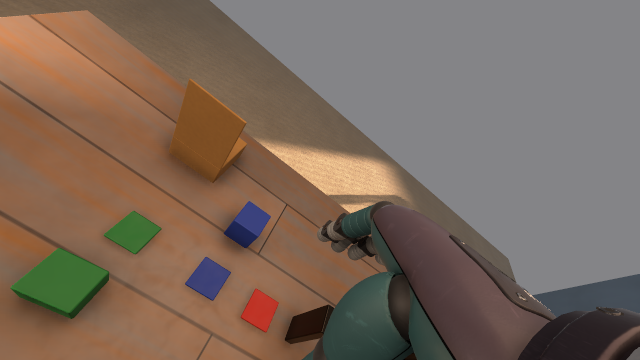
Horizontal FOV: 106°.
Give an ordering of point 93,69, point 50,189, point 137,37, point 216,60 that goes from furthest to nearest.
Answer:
point 216,60 > point 137,37 > point 93,69 > point 50,189

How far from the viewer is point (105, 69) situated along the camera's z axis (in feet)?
1.59

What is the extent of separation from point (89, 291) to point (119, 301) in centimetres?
5.0

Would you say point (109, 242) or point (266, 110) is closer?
point (109, 242)

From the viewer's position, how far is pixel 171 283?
36.0cm

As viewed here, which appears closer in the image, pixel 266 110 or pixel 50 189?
pixel 50 189

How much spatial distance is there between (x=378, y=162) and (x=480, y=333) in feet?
8.59

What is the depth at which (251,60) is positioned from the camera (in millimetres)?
2247

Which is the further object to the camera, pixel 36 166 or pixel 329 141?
pixel 329 141

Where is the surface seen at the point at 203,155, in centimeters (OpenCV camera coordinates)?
(-21.1, -4.4, 44.3)

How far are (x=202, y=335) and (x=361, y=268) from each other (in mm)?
362

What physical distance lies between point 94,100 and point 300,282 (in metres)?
0.50

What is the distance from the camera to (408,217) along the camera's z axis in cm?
11.5

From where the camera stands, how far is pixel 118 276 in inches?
13.02

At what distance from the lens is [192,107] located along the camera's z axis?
0.38 m

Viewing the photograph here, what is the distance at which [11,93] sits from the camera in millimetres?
372

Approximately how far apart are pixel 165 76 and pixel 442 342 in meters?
0.69

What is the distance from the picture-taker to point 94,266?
0.960 ft

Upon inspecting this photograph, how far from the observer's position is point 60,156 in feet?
1.20

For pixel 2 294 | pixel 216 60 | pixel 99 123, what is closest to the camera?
pixel 2 294

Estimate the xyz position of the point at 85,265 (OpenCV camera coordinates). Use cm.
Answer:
(-27.7, 10.1, 28.9)

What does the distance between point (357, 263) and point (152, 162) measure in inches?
18.95

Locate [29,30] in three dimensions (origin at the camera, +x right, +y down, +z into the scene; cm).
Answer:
(-52.1, -26.8, 43.9)
